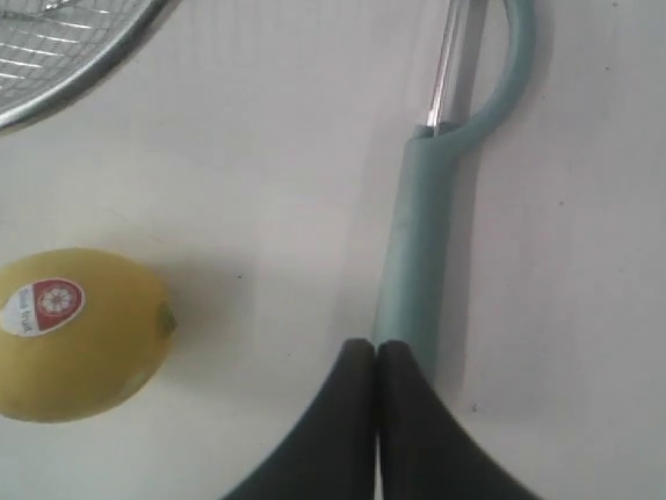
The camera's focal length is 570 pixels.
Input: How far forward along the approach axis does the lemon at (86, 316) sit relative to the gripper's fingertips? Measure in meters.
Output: Roughly 0.051 m ahead of the tips.
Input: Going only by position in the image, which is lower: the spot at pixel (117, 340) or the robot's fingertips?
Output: In the image, the robot's fingertips appear lower than the spot at pixel (117, 340).
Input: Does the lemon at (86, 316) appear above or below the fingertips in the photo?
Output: In the photo, the lemon at (86, 316) is above the fingertips.
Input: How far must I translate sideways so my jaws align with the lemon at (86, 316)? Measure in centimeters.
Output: About 8.3 cm to the left, I think.
